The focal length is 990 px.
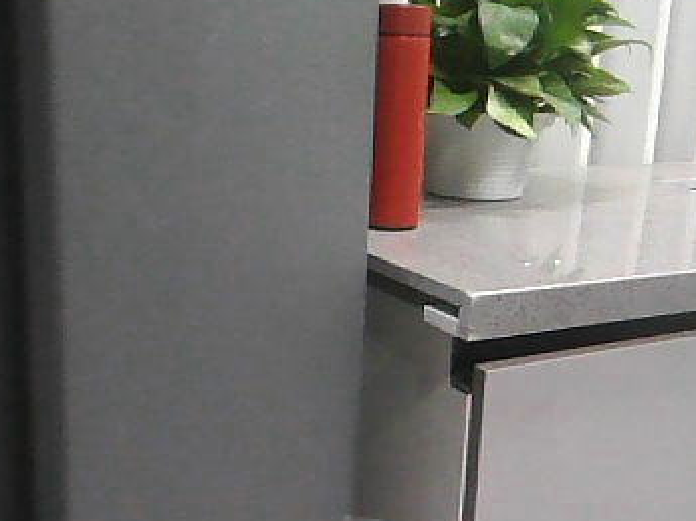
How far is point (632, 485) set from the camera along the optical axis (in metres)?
1.068

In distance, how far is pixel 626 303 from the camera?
0.970 m

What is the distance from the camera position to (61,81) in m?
0.283

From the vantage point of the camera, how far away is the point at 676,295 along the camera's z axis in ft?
3.283

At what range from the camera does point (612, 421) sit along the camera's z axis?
1024 mm

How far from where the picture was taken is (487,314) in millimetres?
894

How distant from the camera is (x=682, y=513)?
1121 mm

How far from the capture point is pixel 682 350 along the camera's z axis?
1037mm
